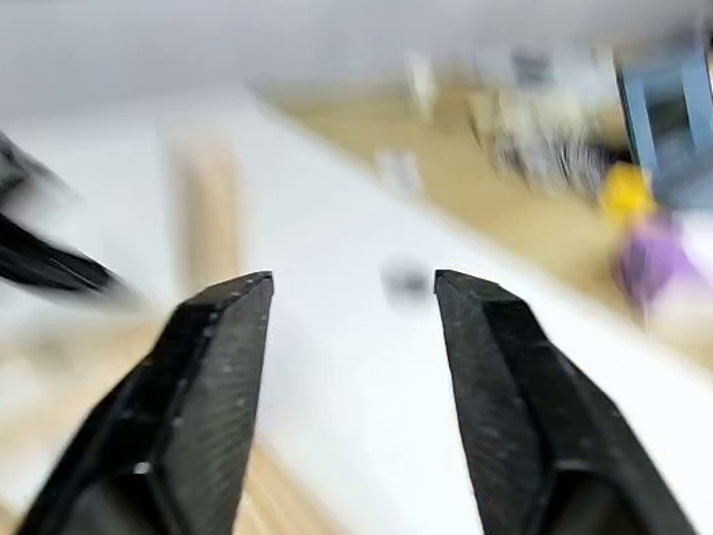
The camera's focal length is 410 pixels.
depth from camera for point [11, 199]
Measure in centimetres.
25.0
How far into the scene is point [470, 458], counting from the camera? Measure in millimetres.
76
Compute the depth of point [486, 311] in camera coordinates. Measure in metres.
0.072
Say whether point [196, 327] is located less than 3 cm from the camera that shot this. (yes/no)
No
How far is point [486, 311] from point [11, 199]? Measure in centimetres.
30.0
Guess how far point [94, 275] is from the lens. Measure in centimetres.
26.4
